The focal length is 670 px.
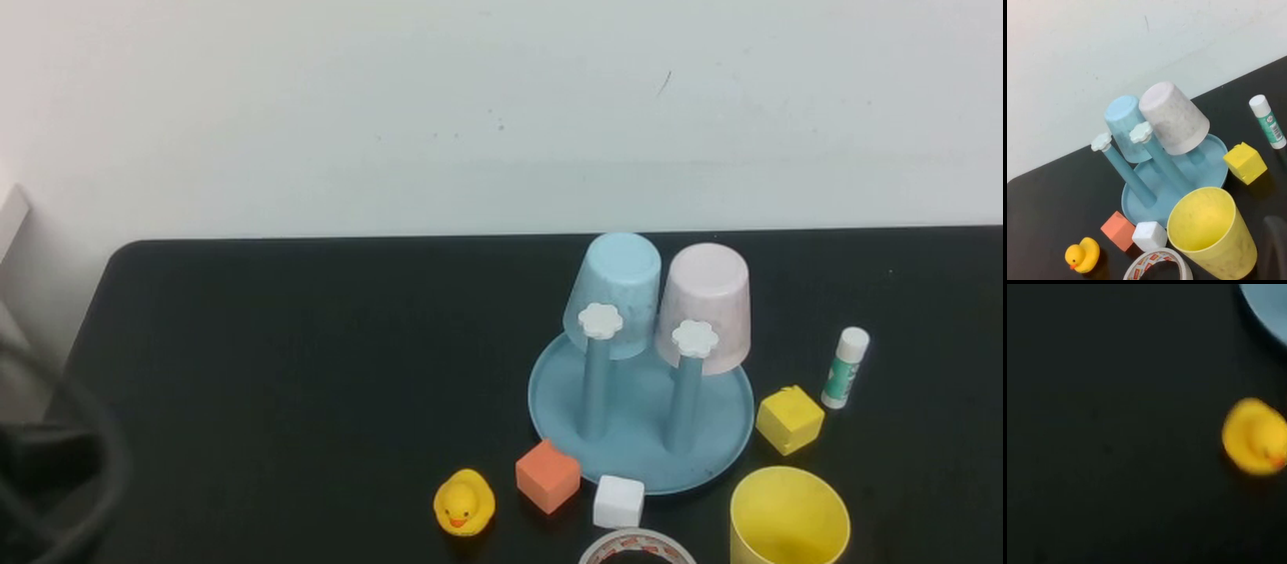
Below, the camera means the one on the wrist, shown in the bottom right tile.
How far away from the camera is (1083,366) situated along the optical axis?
20.94 inches

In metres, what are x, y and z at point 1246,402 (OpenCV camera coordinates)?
(0.074, -0.016, 0.512)

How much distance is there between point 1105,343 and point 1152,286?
0.074 metres

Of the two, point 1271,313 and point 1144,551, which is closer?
point 1144,551

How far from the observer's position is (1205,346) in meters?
0.550

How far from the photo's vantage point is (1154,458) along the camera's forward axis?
0.491 metres

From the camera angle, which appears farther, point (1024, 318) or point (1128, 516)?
point (1024, 318)

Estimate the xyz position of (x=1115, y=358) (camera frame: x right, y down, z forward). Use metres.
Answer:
(-0.025, -0.052, 0.538)

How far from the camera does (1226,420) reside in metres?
0.508

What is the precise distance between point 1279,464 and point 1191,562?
96 mm

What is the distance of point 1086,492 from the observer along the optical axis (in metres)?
0.473

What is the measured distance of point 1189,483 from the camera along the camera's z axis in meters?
0.479

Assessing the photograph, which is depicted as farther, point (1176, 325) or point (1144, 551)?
point (1176, 325)

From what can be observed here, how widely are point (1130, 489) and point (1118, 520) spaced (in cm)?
2.6

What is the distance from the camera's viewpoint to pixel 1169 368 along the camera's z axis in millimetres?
536

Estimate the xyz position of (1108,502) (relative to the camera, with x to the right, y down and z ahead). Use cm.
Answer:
(-2.7, 5.5, 47.0)

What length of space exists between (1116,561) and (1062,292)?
0.244 m

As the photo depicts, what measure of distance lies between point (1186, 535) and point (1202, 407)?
108mm

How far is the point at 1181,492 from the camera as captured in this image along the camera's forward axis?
47.4 centimetres

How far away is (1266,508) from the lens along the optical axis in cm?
47.0

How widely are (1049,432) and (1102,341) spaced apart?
0.095 meters
